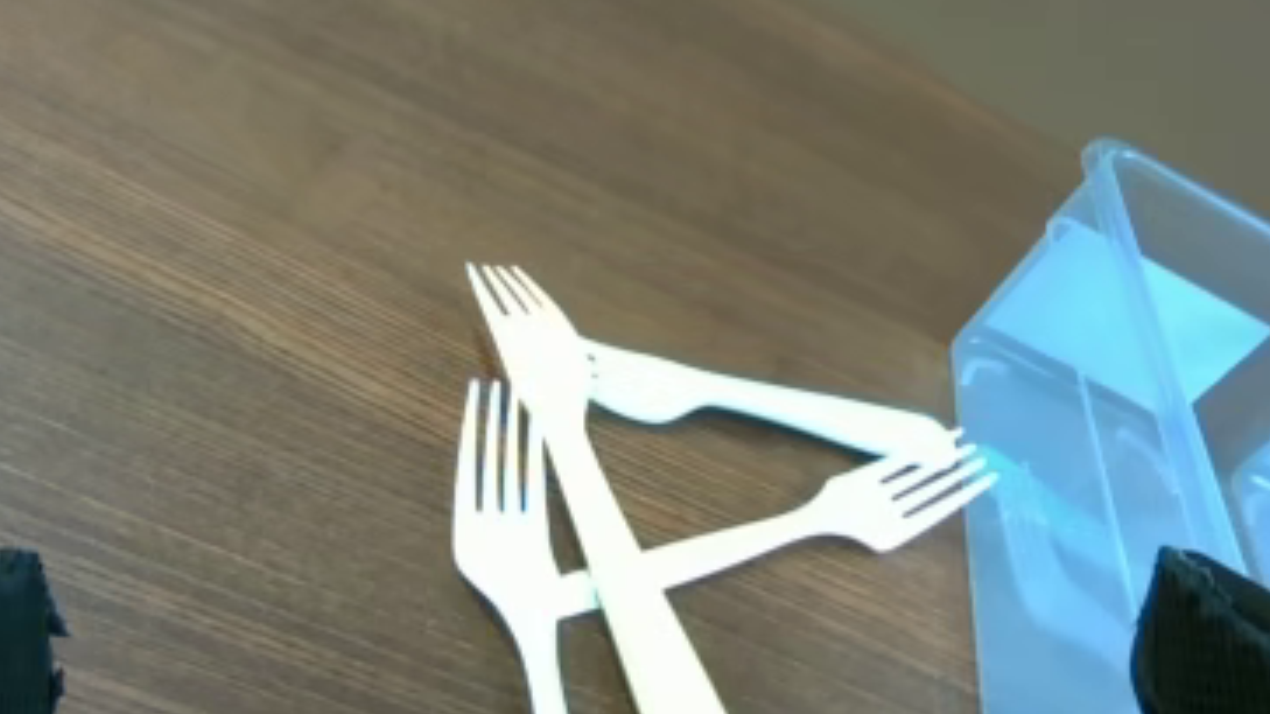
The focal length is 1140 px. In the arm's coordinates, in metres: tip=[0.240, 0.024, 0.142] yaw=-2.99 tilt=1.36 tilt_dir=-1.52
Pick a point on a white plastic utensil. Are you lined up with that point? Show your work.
White plastic utensil: pixel (540, 344)
Spot straight below the gripper: below the picture
Gap right in the picture ≈ 0.048 m
Gap up in the picture ≈ 0.169 m
Picture right, in the arm's axes = (cos(yaw), sin(yaw)) = (cos(-2.99), sin(-2.99)) = (-0.989, -0.151)
Picture up, in the arm's axes = (-sin(yaw), cos(yaw)) = (0.151, -0.989)
Move = gap right × picture right + gap up × picture up = 0.048 × (-0.989, -0.151) + 0.169 × (0.151, -0.989) = (-0.022, -0.174) m
Target = tip + move = (0.240, 0.024) + (-0.022, -0.174) = (0.218, -0.150) m
Distance to move = √((-0.022)² + (-0.174)²) = 0.175 m
Lined up (within 0.02 m)? 0.175 ≥ 0.02, so no
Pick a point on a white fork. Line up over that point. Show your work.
White fork: pixel (502, 516)
Spot straight below the gripper: below the picture
Gap right in the picture ≈ 0.047 m
Gap up in the picture ≈ 0.122 m
Picture right, in the arm's axes = (cos(yaw), sin(yaw)) = (cos(-2.99), sin(-2.99)) = (-0.989, -0.151)
Picture up, in the arm's axes = (-sin(yaw), cos(yaw)) = (0.151, -0.989)
Move = gap right × picture right + gap up × picture up = 0.047 × (-0.989, -0.151) + 0.122 × (0.151, -0.989) = (-0.028, -0.128) m
Target = tip + move = (0.240, 0.024) + (-0.028, -0.128) = (0.212, -0.104) m
Distance to move = √((-0.028)² + (-0.128)²) = 0.131 m
Already lined up (within 0.02 m)? 0.131 ≥ 0.02, so no
